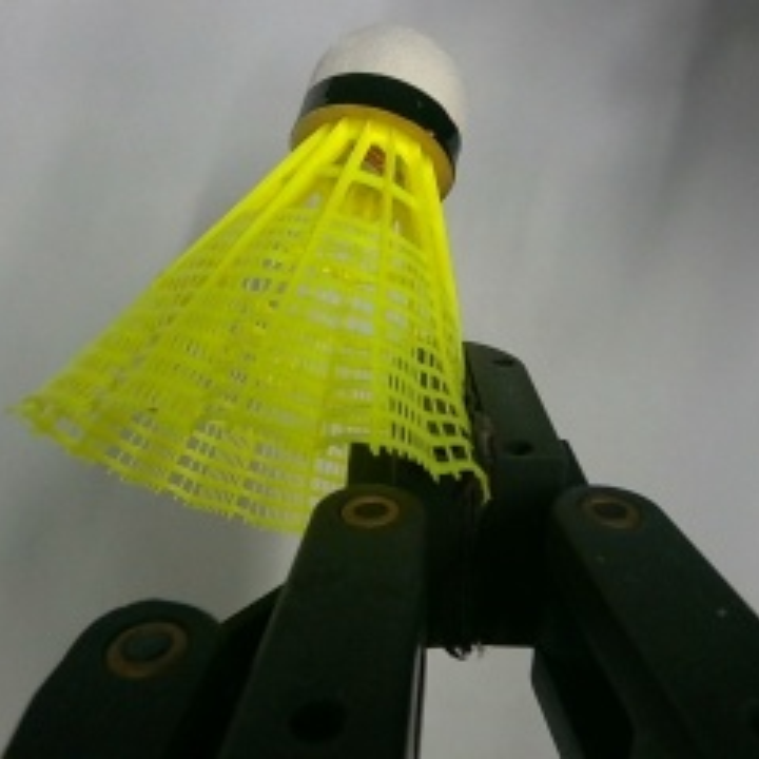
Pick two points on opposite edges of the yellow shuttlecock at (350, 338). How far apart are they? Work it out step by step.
Actual span ≈ 4.0 cm
Endpoints: (218, 222), (470, 442)
Span in pixels = √((470 − 218)² + (442 − 222)²) = 335 px
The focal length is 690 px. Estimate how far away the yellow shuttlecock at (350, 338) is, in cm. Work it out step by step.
Depth = focal length × actual span / span in pixels = 690 × 4.0 / 335 = 8.2 cm
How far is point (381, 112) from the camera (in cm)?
8.7
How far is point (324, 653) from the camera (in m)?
0.054
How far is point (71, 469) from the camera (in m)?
0.169
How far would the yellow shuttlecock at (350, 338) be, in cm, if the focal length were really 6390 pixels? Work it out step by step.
Depth = focal length × actual span / span in pixels = 6390 × 4.0 / 335 = 76.3 cm
